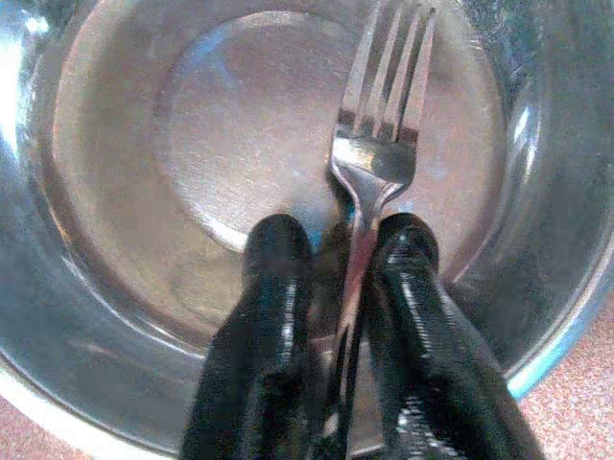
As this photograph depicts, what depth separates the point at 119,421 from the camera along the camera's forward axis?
90mm

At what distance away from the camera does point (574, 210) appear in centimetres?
10.8

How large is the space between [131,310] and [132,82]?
0.070 metres

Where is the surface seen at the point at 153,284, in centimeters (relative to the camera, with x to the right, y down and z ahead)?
(-4.7, 1.7, 11.6)

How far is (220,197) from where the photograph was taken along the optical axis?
11.7cm

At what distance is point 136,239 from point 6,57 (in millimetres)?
64

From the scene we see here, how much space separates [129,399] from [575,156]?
139mm

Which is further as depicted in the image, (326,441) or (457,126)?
(457,126)

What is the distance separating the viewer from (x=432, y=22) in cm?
11.3

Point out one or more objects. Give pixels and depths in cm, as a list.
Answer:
- silver metal fork [376,144]: 10.4 cm

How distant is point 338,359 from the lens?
0.267ft

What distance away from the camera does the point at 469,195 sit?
0.124 metres

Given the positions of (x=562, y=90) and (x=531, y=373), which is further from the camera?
(x=562, y=90)

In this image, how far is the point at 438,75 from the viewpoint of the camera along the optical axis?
12.0cm

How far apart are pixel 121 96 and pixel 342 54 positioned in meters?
0.070

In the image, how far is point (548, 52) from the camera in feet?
0.362

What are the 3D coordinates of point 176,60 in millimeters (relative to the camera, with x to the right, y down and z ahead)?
(-42, -52, 119)

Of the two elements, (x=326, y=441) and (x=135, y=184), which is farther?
(x=135, y=184)
